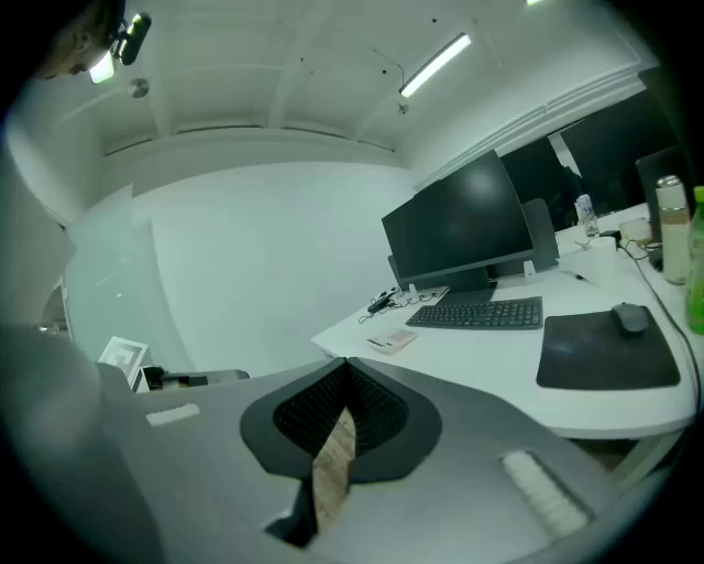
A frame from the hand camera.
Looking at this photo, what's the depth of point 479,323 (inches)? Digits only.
14
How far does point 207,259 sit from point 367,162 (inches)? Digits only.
98
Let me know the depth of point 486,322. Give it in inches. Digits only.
13
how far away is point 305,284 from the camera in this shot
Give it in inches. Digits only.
56
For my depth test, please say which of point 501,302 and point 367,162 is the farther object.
point 367,162
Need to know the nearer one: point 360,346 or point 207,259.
point 360,346
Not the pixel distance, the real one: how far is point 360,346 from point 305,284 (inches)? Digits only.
39
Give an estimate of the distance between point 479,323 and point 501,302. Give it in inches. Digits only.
4
